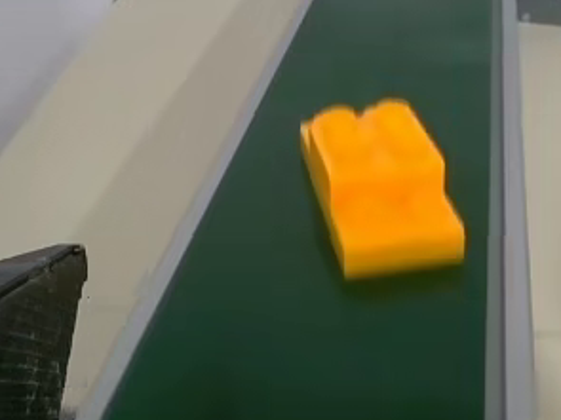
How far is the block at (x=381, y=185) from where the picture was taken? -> Approximately 0.183 metres.
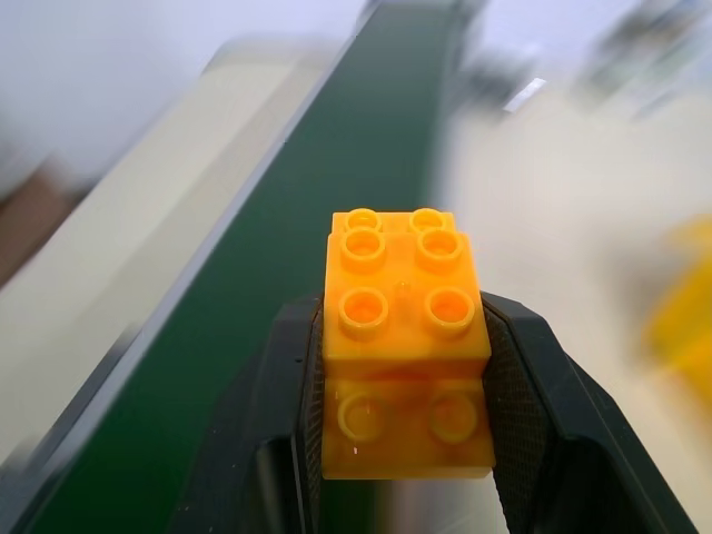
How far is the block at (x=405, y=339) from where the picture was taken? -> Approximately 0.082 metres.
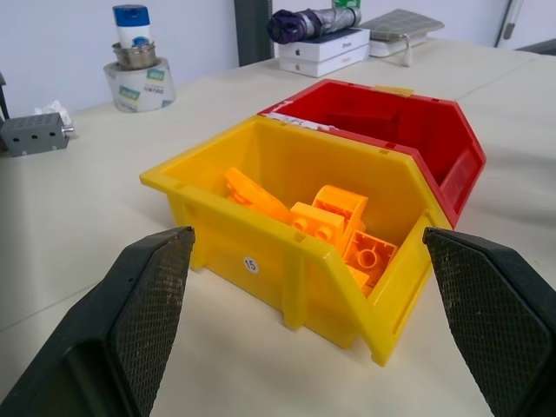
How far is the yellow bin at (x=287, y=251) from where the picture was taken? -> Approximately 0.169 metres.
